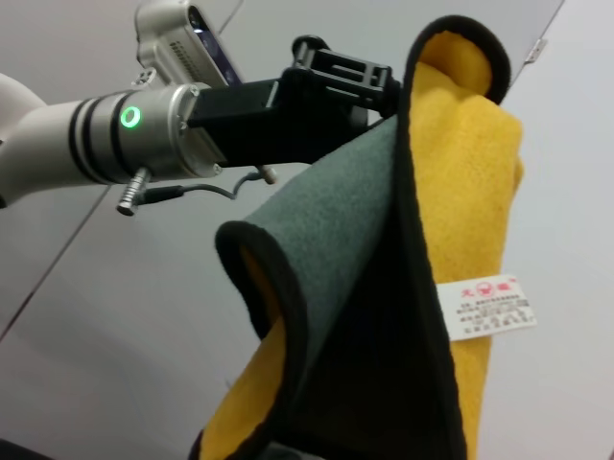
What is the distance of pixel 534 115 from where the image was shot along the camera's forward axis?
0.80 meters

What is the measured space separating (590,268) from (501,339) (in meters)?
0.12

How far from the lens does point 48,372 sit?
623mm

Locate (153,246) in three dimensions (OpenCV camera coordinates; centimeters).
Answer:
(-18.4, 1.7, 66.6)

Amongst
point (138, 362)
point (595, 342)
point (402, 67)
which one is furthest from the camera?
point (402, 67)

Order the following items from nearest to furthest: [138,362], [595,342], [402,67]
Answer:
[595,342]
[138,362]
[402,67]

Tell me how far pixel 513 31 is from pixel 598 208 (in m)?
0.34

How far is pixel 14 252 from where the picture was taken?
0.60m

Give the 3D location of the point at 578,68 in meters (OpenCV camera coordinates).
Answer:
(0.356, -0.220, 0.790)

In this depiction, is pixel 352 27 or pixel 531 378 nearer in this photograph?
pixel 531 378

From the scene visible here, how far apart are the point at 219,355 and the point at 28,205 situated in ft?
0.92

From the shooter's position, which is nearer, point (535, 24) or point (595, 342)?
point (595, 342)

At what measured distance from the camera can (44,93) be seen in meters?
0.59

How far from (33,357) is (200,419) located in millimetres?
209

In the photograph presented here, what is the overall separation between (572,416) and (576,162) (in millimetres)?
310

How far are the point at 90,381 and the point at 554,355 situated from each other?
0.49 metres

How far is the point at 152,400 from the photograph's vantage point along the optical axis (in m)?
0.68

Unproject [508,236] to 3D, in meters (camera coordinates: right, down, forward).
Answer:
(0.240, 0.006, 0.718)

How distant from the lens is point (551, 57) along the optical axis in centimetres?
84.2

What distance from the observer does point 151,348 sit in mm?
677

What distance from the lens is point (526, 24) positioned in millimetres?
863

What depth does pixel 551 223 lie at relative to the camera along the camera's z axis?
683 millimetres
